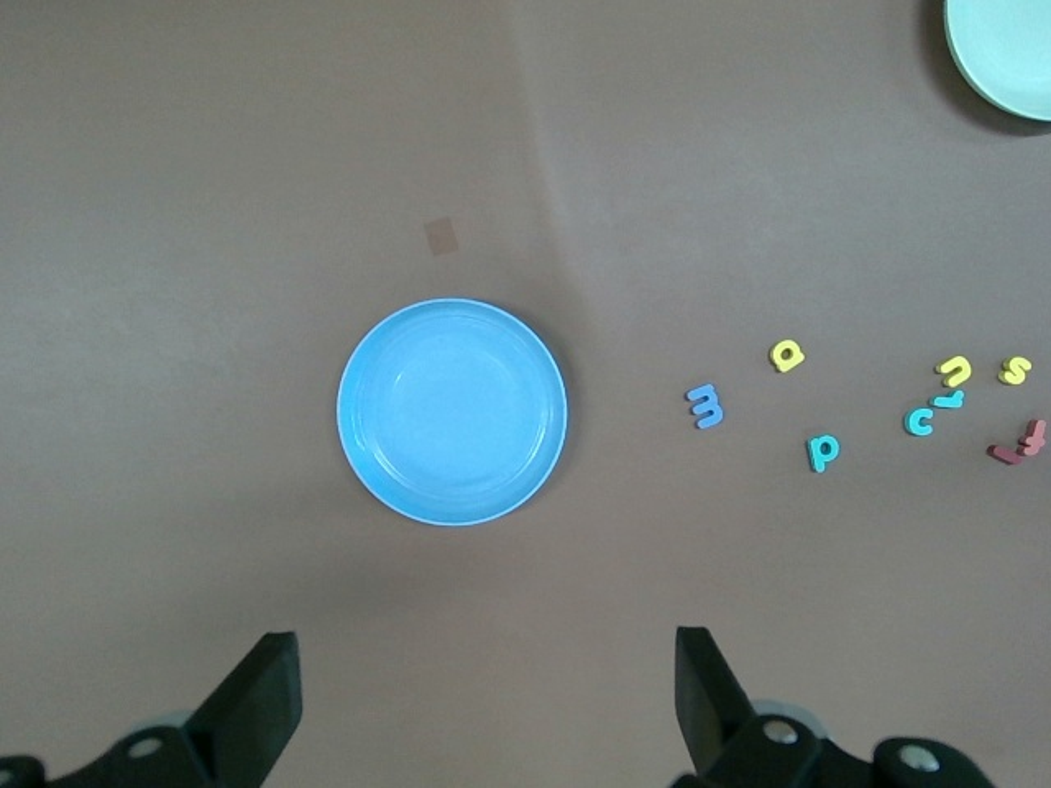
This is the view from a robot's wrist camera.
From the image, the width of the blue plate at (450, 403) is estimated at twenty centimetres.
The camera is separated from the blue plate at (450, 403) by fifty-seven centimetres.
